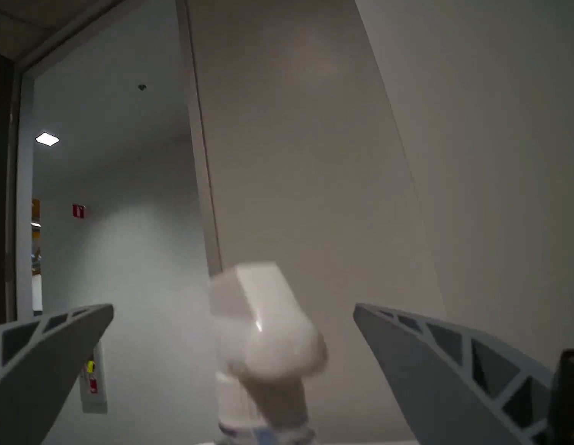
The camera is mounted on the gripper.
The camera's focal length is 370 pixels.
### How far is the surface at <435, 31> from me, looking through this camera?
0.46 meters

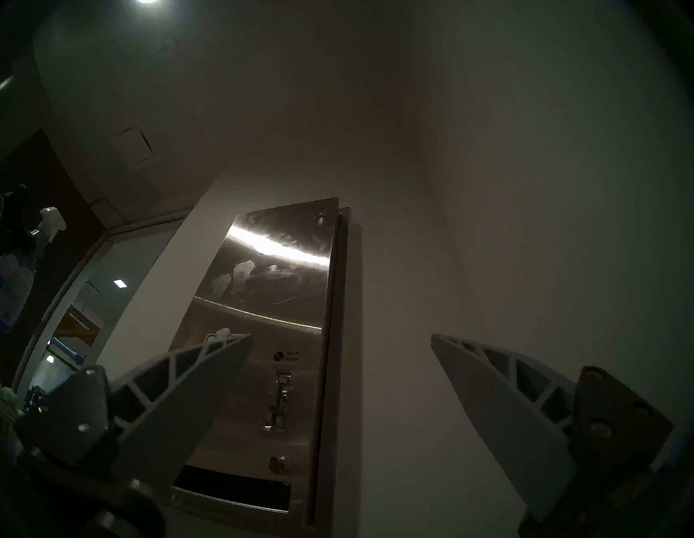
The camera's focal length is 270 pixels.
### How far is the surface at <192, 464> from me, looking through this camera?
0.31 meters

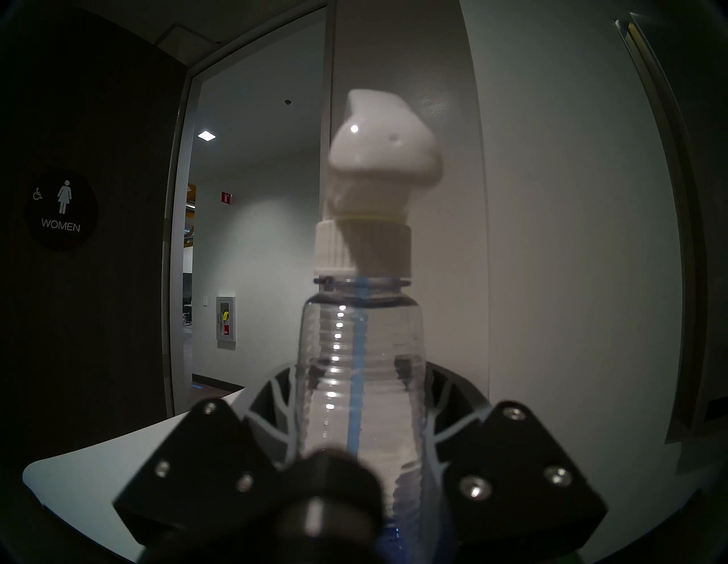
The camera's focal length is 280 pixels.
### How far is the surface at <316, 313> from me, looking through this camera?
0.09 meters

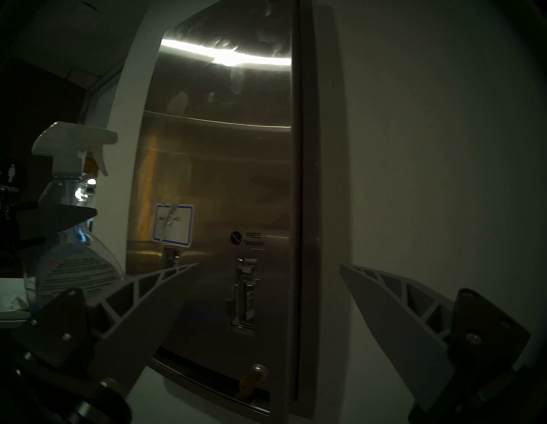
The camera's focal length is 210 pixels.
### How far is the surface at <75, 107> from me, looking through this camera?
1.37 meters

